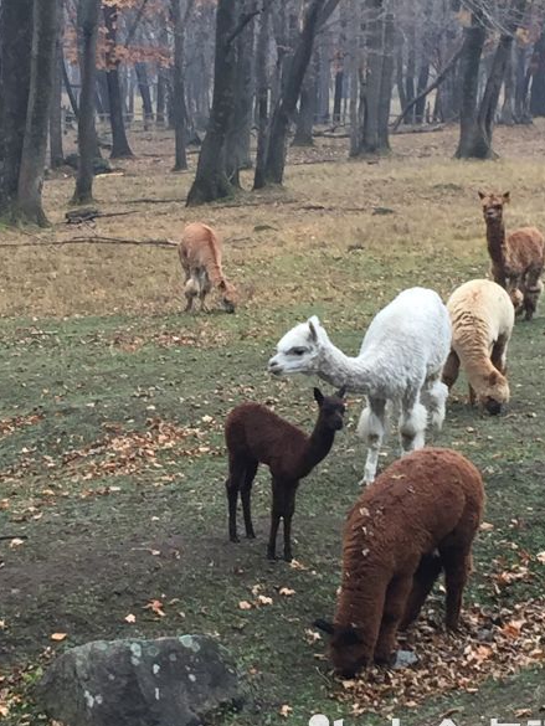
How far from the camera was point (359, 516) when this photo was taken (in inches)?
225

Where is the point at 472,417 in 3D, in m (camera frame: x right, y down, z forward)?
(1.88, 0.51, 10.09)

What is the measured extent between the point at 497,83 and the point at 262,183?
32.2 ft

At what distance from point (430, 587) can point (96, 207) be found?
71.0 feet

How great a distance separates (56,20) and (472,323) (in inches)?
598

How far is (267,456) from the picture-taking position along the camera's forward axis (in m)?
6.68

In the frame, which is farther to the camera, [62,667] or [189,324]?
[189,324]

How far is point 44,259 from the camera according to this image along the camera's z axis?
18.9 metres

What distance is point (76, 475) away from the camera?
9077mm

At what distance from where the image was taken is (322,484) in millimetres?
8215

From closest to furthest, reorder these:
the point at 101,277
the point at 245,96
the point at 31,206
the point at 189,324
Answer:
the point at 189,324
the point at 101,277
the point at 31,206
the point at 245,96

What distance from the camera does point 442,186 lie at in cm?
2771

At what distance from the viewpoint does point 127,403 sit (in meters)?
10.8

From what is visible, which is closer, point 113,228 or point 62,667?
point 62,667

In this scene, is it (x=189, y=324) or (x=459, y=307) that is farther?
(x=189, y=324)

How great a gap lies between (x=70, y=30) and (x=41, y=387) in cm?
4571

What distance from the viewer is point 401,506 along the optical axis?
5.71 metres

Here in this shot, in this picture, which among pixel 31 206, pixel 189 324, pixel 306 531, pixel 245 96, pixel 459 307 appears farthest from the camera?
pixel 245 96

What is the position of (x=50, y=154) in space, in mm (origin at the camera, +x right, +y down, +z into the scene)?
(-8142, -7641, 39467)

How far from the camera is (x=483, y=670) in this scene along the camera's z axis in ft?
18.6

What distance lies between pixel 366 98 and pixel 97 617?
1356 inches

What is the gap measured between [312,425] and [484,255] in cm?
950

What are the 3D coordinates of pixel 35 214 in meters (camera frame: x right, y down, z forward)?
(-4.95, -3.11, 22.47)
